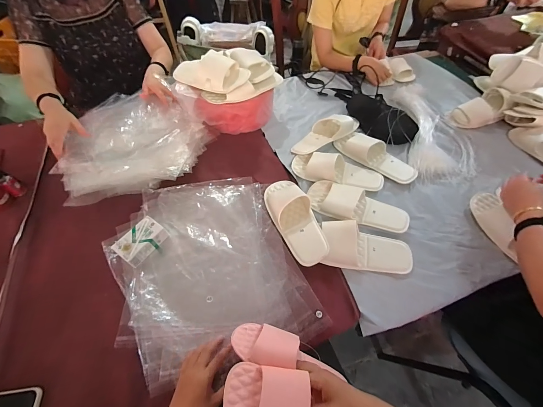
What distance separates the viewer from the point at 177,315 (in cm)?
52.7

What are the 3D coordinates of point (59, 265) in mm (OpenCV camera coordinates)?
(-494, 144, 585)

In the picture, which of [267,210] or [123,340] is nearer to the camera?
[123,340]

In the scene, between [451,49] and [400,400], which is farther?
[451,49]

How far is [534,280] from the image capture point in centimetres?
47.5

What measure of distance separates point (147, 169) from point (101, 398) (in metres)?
0.518

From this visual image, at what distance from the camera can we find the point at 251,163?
789 millimetres

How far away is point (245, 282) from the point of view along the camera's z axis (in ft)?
1.866

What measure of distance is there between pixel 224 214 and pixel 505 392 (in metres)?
0.802

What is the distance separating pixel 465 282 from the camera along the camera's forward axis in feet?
1.879

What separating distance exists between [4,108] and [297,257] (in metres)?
1.820

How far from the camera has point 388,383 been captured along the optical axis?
0.966 m

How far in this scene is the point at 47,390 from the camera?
454 millimetres

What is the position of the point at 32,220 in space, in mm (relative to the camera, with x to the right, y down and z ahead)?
(-612, 44, 643)

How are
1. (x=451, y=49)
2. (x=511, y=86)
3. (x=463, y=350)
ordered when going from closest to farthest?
(x=463, y=350) < (x=511, y=86) < (x=451, y=49)

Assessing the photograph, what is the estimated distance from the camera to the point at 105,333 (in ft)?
1.638

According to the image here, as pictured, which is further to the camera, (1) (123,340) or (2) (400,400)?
(2) (400,400)

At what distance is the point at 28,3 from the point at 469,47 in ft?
5.094

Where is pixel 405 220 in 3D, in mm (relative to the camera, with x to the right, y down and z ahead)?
(345, 43, 645)

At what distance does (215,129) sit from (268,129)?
180 millimetres

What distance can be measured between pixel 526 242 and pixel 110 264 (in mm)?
904

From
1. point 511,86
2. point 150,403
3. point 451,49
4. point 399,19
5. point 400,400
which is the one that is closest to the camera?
point 150,403

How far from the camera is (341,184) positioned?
72.9cm
